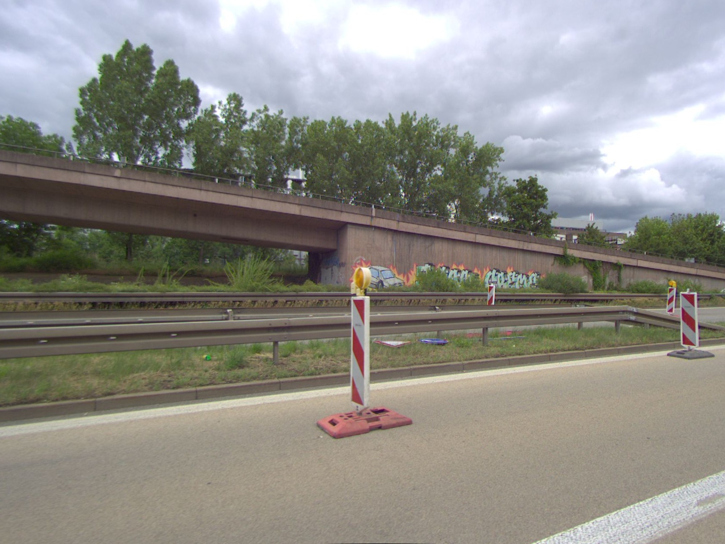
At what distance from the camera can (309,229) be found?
32561 millimetres

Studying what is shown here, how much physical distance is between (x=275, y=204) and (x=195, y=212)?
17.4ft

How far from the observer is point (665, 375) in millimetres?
6586

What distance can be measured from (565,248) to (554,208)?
13.8 meters

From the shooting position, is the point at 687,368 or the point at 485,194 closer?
the point at 687,368

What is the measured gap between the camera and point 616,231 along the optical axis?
77785 millimetres

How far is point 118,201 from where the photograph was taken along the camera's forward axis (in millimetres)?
28035

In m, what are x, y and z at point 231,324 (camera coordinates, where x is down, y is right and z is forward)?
(0.68, -1.75, 6.08)

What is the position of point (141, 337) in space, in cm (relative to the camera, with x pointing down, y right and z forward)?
(77, -269, 556)

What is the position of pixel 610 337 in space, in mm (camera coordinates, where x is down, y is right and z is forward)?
(1338, 5321, 9319)

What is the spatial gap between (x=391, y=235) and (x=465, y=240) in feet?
21.9

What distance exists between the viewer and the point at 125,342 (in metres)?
5.49

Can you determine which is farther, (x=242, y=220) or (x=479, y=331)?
(x=242, y=220)

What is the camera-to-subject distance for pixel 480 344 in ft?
26.0

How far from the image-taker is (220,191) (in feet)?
91.4

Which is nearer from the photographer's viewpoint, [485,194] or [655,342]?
[655,342]

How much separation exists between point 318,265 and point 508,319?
29257 mm

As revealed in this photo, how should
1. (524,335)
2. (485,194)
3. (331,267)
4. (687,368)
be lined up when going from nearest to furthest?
(687,368) → (524,335) → (331,267) → (485,194)

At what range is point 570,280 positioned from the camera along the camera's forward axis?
76.1 feet

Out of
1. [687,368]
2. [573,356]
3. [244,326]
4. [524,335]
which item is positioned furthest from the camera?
[524,335]

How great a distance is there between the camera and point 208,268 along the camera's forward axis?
37059 mm

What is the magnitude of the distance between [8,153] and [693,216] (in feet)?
299

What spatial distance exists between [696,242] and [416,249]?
183 ft
